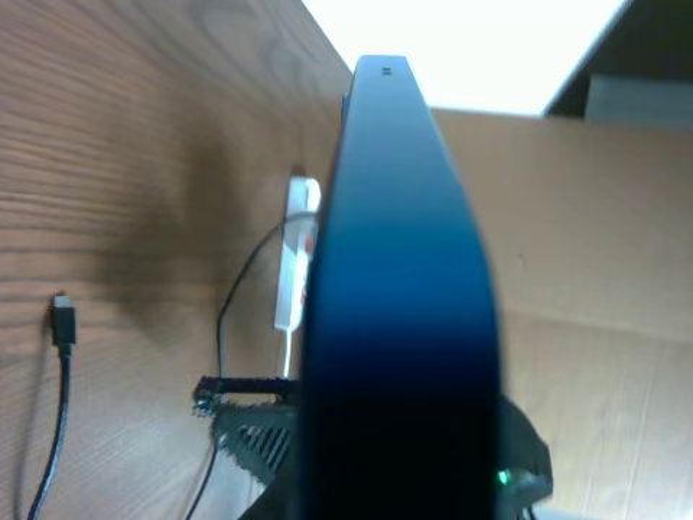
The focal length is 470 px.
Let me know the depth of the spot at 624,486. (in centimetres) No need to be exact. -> Around 92 centimetres
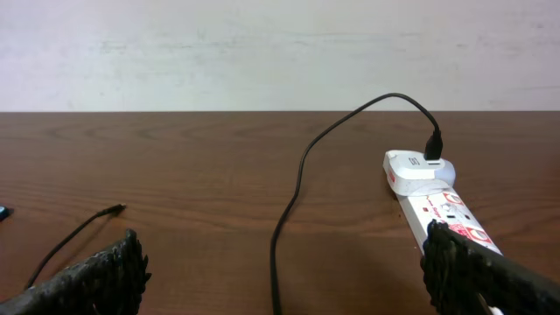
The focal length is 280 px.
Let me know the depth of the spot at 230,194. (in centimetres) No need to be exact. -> Around 39 centimetres
